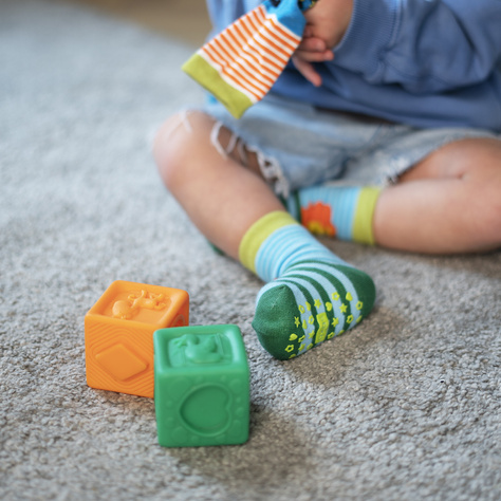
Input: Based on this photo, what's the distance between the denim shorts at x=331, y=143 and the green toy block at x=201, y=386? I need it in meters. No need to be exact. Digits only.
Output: 0.32
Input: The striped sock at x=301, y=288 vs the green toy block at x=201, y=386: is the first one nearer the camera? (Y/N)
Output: N.
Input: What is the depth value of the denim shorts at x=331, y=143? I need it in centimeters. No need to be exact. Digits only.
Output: 84
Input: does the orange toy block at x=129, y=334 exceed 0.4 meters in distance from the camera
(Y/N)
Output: Y.
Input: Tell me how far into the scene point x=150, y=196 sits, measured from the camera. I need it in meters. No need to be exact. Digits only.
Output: 0.89
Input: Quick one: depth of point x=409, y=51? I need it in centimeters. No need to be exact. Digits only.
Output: 79
